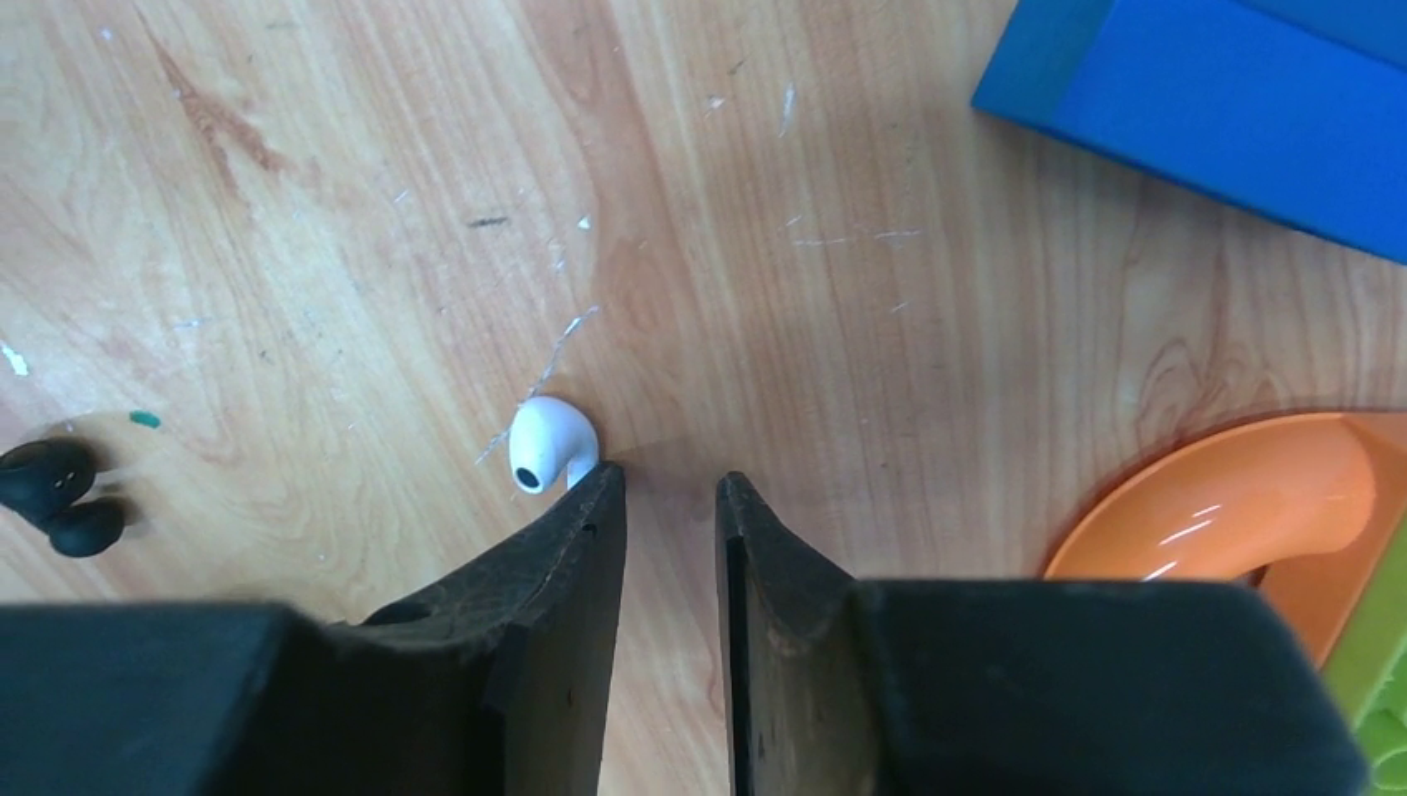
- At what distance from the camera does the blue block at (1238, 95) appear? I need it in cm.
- The camera is separated from the blue block at (1238, 95) by 8.6 centimeters.
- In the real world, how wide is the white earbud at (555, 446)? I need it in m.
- Measured across, the white earbud at (555, 446) comes to 0.018 meters.
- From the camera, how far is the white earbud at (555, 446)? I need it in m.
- The distance between the lens and the white earbud at (555, 446) is 0.140 meters.
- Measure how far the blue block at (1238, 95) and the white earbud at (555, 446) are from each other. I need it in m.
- The white earbud at (555, 446) lies at a distance from the blue block at (1238, 95) of about 0.118 meters.
